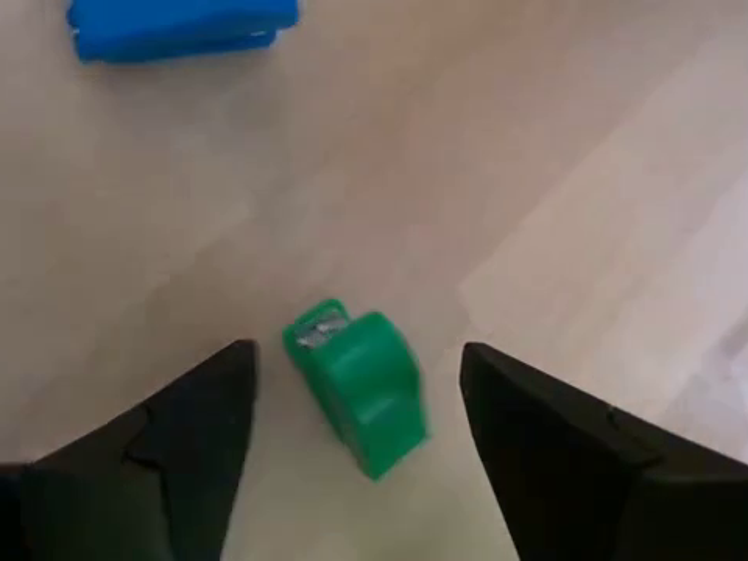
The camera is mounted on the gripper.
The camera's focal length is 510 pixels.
### Reading the picture as a north-up map, is the small green stapler at column 356, row 388 further south than the blue stapler at column 183, row 25?
yes

### When the small green stapler at column 356, row 388 is spotted before the blue stapler at column 183, row 25 during a straight side-to-side glance across the photo, toward which side, right or left, is the glance moving?
left

### To stop the small green stapler at column 356, row 388 from being pushed sideways into the blue stapler at column 183, row 25, which side of the small green stapler at column 356, row 388 should a stopper go on, right or left, as the camera sees it?
left

